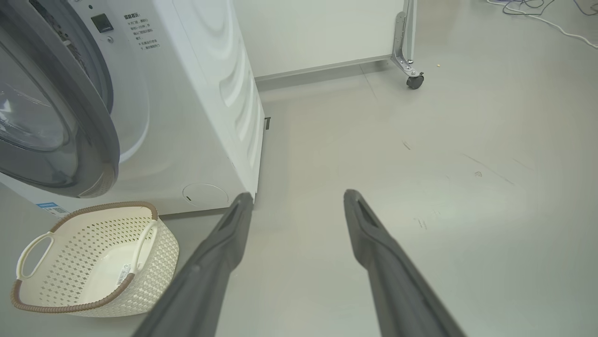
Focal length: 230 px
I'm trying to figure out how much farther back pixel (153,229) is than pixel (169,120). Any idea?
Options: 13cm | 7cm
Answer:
7cm
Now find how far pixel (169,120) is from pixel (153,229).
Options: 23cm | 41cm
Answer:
23cm
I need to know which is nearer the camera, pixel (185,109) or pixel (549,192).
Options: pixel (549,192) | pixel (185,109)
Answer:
pixel (185,109)
